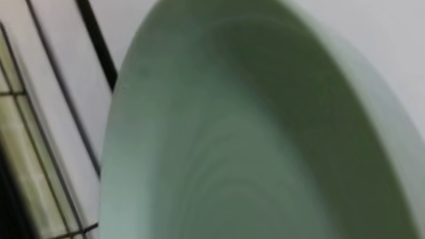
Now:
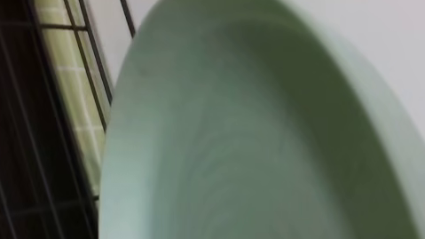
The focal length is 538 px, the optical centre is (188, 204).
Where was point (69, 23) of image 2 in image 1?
[8, 89]
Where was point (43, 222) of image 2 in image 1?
out of view
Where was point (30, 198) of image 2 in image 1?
out of view
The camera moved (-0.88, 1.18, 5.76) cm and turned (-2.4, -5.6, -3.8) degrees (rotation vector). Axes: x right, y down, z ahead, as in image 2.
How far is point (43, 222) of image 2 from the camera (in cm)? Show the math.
Same point in image 1: out of view, so can't triangulate
Depth ≈ 38.1 cm
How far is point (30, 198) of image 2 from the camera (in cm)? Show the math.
Same point in image 1: out of view, so can't triangulate
Depth ≈ 37.9 cm
